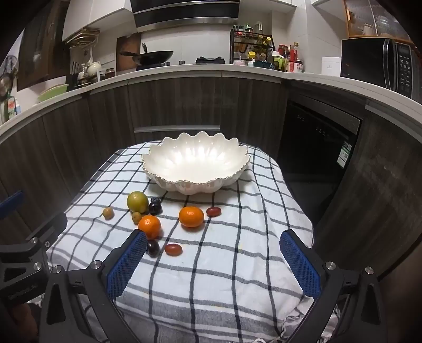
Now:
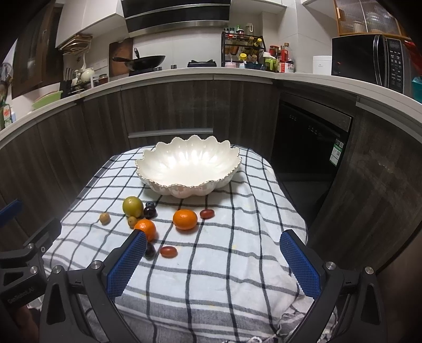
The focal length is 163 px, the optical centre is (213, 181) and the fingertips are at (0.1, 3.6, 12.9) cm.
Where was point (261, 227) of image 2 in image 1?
[268, 227]
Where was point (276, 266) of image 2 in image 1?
[283, 268]
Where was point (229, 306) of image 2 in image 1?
[234, 308]
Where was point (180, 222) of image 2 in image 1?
[186, 220]
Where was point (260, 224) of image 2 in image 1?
[267, 224]
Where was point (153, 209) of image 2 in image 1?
[158, 205]
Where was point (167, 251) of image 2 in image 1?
[172, 249]
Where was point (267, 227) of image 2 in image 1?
[274, 227]
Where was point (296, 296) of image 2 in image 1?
[301, 299]
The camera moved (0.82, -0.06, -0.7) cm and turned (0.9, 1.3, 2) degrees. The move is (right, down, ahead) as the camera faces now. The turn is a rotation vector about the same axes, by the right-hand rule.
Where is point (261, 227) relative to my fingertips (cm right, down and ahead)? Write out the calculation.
In image 1: (268, 227)
Lens distortion: small
Corrected for the turn = (268, 227) rotated by (-0.9, -1.3, -2) degrees = (266, 228)
Parallax in x = 266 - 261 = 5 px, too small to triangulate
Depth ≈ 28.6 cm
Right of the camera ≈ 8.9 cm
Down from the camera ≈ 8.4 cm
Offset = (right, down, depth) - fingertips = (8.9, 8.4, 28.6) - (0.1, 3.6, 12.9) = (8.8, 4.8, 15.7) cm
Would closing now pinch that exact spot? no
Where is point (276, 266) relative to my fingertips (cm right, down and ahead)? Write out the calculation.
In image 1: (283, 268)
Lens distortion: too large to triangulate
Depth ≈ 21.2 cm
Right of the camera ≈ 9.6 cm
Down from the camera ≈ 13.1 cm
Offset = (right, down, depth) - fingertips = (9.6, 13.1, 21.2) - (0.1, 3.6, 12.9) = (9.5, 9.5, 8.3) cm
Would closing now pinch that exact spot? no
